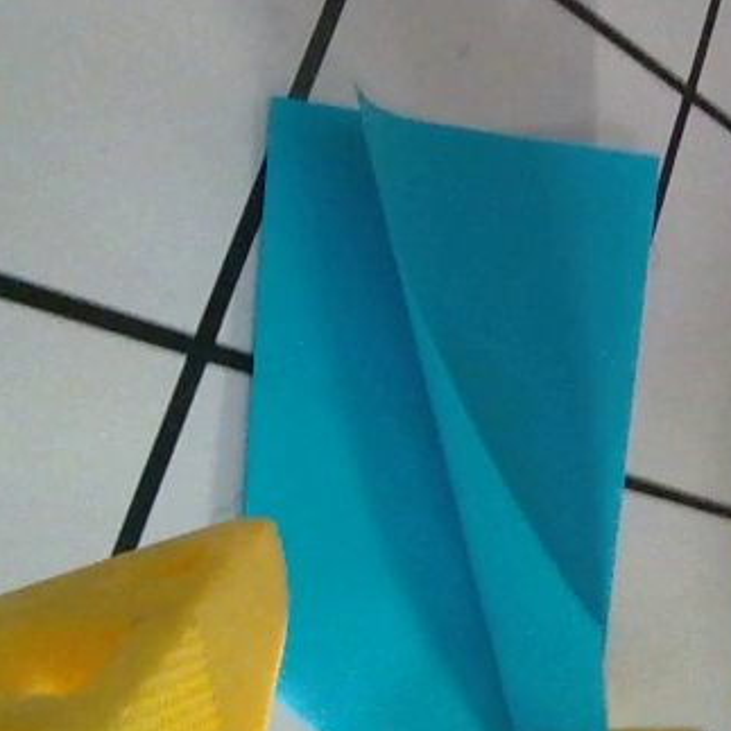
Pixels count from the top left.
Query: how far do the fingers have to go forward to get to the sheet at pixel 458,415
(Unit: cm)
Result: 8.2 centimetres
Query: How far to the side of the end effector does the sheet at pixel 458,415 lie (cm)?
Result: left by 1.0 centimetres
